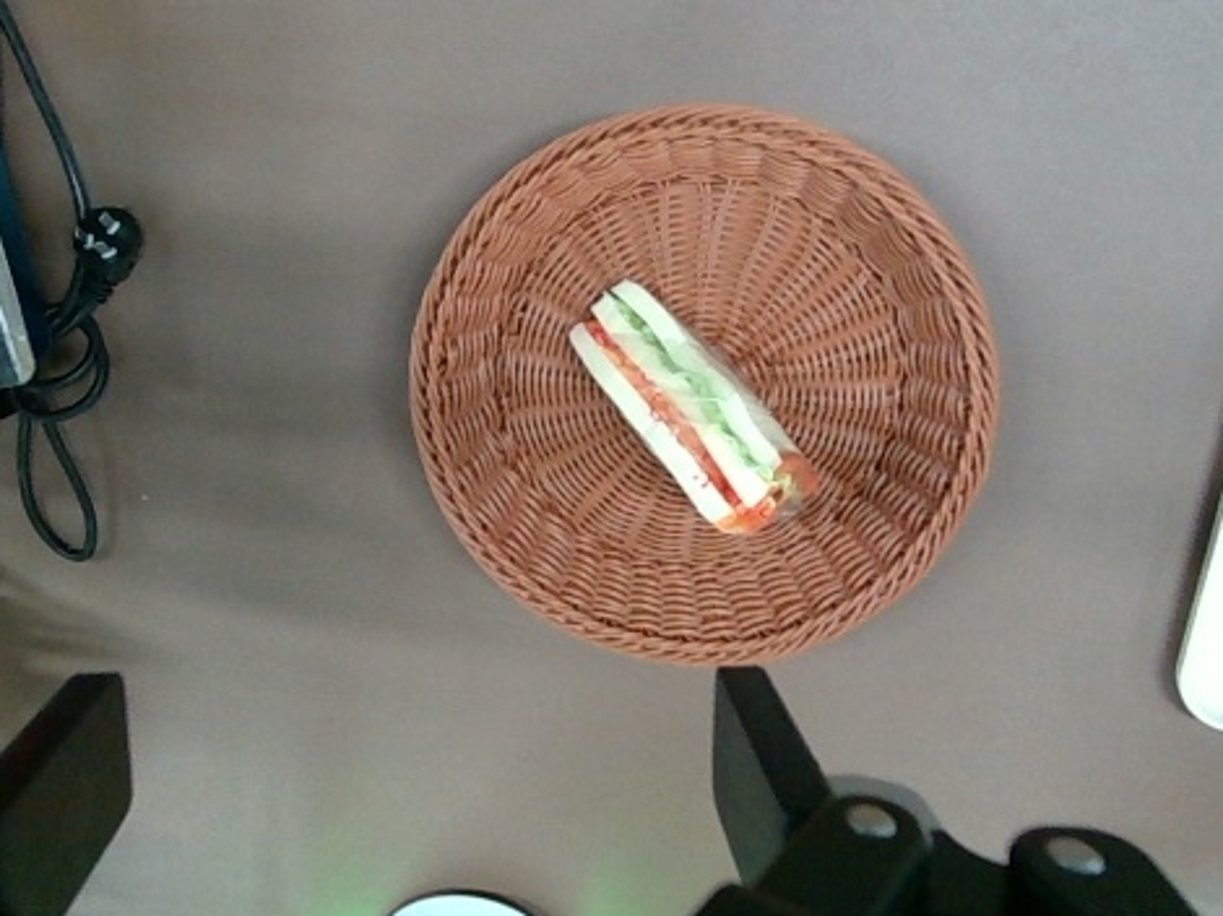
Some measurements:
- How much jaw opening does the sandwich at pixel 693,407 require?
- Around 52 millimeters.
